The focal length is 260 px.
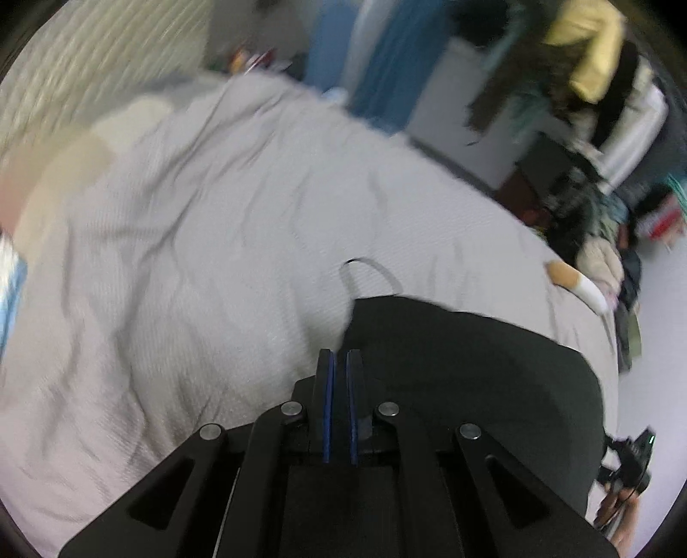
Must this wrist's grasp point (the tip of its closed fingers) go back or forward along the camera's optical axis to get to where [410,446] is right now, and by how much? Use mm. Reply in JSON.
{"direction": "back", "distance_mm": 70}

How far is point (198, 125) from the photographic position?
0.35 meters

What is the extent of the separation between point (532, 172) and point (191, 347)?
2219 millimetres

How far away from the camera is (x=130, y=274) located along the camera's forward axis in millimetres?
259

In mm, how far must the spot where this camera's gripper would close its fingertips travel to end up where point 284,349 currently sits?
185

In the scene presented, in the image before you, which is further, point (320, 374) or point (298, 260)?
point (298, 260)

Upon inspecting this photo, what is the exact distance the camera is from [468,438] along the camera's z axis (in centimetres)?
6.2

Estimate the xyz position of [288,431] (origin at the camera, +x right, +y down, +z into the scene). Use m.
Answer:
(-0.015, 0.044, 0.073)

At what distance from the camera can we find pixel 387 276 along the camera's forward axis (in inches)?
16.13

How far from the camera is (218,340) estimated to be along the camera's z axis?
0.922 ft

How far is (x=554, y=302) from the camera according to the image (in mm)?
550

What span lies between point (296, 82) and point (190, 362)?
84.7 centimetres

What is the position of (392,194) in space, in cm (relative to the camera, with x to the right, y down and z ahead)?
(11.3, -19.5, 51.6)

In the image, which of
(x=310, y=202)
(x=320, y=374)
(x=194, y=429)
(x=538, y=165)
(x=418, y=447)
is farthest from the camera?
(x=538, y=165)

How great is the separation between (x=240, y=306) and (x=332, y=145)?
428 millimetres

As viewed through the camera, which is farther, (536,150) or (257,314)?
(536,150)

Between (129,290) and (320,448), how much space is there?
31.7 centimetres

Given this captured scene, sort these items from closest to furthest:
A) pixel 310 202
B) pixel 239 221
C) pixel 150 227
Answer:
pixel 150 227
pixel 239 221
pixel 310 202

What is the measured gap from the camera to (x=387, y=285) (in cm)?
40.1

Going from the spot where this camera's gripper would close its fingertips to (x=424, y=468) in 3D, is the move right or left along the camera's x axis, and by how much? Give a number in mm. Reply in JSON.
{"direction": "right", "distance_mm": 22}

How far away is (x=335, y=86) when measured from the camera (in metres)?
0.86

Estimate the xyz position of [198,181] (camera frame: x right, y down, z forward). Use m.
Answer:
(-0.229, -0.176, 0.367)

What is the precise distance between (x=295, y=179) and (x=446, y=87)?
5.917 feet

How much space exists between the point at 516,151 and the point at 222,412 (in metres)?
2.43

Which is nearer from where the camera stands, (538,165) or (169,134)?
(169,134)

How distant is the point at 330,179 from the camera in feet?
1.57

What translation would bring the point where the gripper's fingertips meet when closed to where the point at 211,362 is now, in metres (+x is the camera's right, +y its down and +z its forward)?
(-0.142, 0.047, 0.136)
